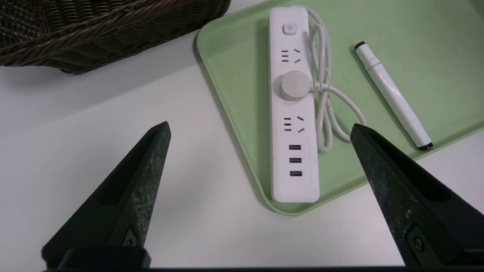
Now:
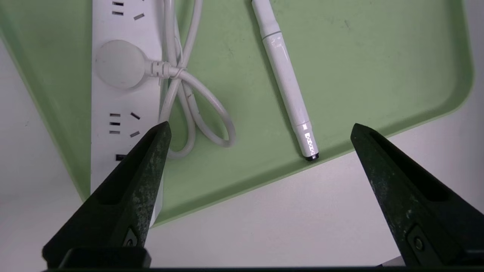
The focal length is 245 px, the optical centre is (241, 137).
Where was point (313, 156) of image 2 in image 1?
[427, 146]
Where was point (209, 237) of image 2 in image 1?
[354, 223]
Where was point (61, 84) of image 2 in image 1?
[240, 111]
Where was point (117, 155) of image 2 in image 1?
[290, 146]
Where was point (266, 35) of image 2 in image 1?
[371, 66]
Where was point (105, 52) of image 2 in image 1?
[286, 78]
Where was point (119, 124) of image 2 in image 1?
[290, 124]
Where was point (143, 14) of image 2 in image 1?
[299, 59]
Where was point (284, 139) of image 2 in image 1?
[399, 136]
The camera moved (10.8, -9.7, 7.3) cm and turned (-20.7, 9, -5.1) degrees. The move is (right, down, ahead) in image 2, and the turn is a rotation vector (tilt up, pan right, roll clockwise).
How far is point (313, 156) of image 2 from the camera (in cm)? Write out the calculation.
Same point in image 1: (427, 146)
Lens distortion: small
Corrected for the turn = (427, 146) rotated by (20.7, -9, 5.1) degrees = (380, 73)
Parallax in y = 73 - 156 = -83 px
Pixels from centre = 73 - 137 = -64 px
Depth = (focal length · move down - pixels from centre · move ahead) / parallax = (245 · (-9.7) - (-64) · 7.3) / (-83) = (-2376.5 - (-467.2)) / (-83) = -1909.3 / (-83) = 23.0 cm
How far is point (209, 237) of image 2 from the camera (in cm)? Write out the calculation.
Same point in image 1: (354, 223)
Lens distortion: small
Corrected for the turn = (354, 223) rotated by (20.7, -9, 5.1) degrees = (301, 136)
Parallax in y = 136 - 237 = -101 px
Pixels from centre = 136 - 137 = -1 px
Depth = (focal length · move down - pixels from centre · move ahead) / parallax = (245 · (-9.7) - (-1) · 7.3) / (-101) = (-2376.5 - (-7.3)) / (-101) = -2369.2 / (-101) = 23.5 cm
